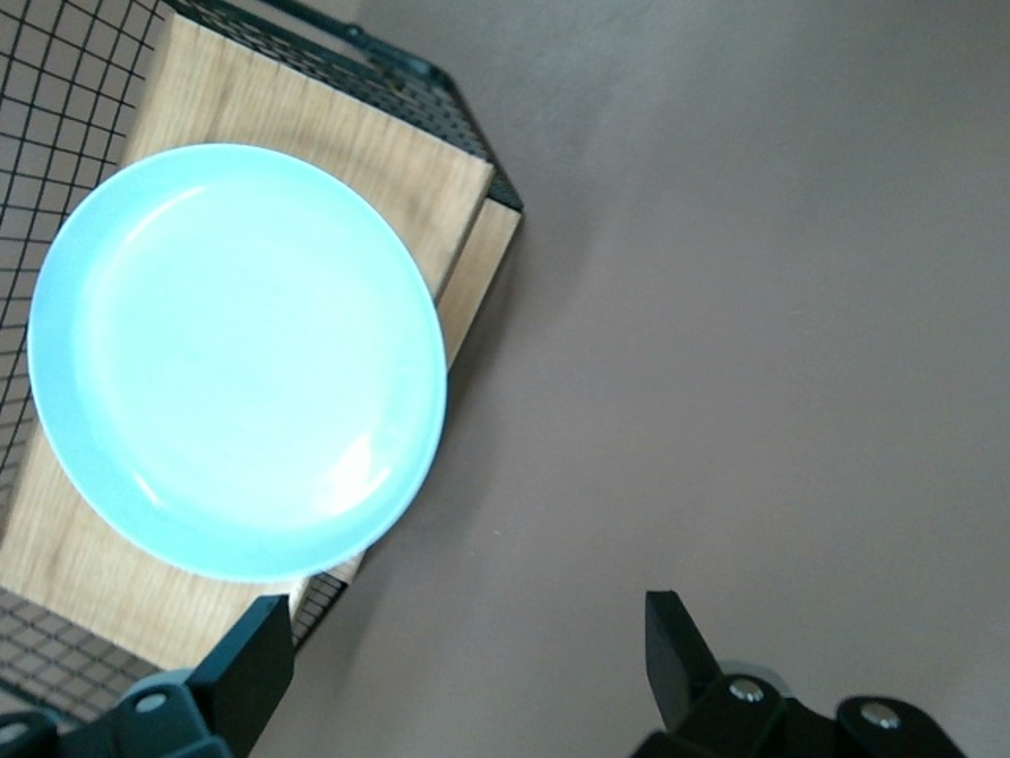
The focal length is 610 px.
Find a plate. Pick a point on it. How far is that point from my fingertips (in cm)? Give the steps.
Where the fingertips would meet: pixel (468, 604), depth ≈ 16.4 cm
Plate: pixel (237, 354), depth ≈ 26.8 cm
Forward = object depth - fingertip depth = 26.8 - 16.4 = 10.4 cm
Right of the fingertips ≈ -10.9 cm
Down from the fingertips ≈ -7.2 cm
Straight-line distance = sqrt(forward^2 + right^2 + down^2) = sqrt(10.4^2 + (-10.9)^2 + (-7.2)^2) = 16.7 cm
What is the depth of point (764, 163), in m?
0.385
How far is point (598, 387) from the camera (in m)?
0.417
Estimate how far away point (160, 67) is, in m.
0.254
